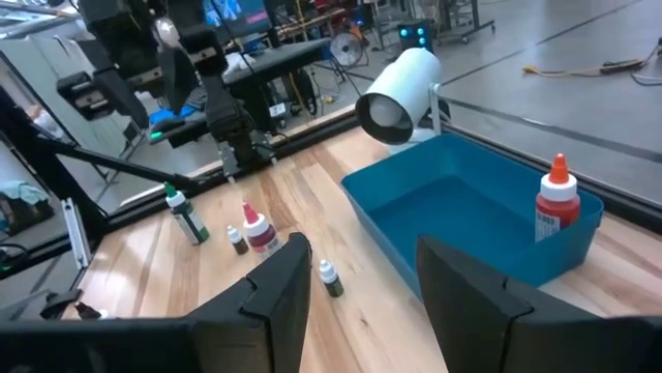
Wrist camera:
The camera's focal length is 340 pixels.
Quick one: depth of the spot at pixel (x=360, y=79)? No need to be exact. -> 4.38 m
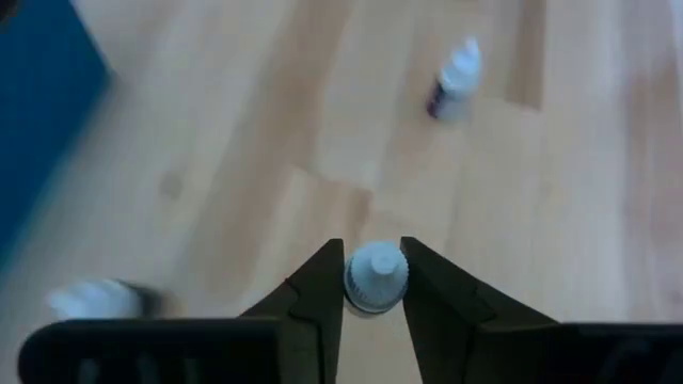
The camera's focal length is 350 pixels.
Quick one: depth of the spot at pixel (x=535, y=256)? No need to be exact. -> 0.17 m
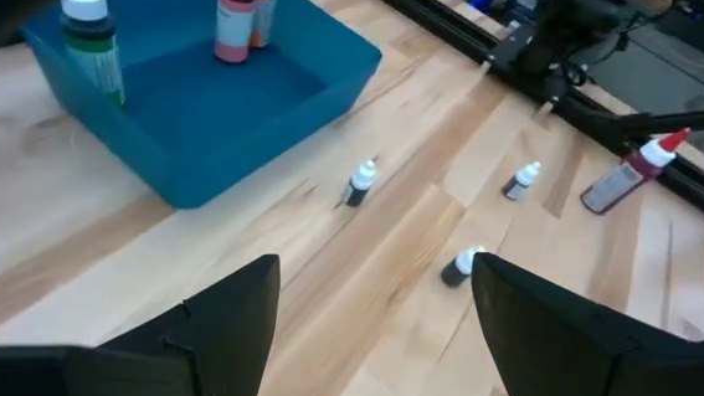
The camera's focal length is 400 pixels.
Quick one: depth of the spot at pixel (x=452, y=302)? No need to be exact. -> 0.33 m
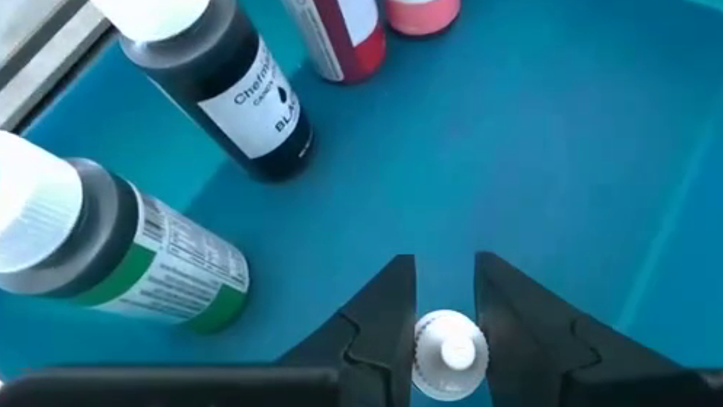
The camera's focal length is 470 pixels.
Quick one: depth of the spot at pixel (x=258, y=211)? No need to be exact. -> 0.20 m
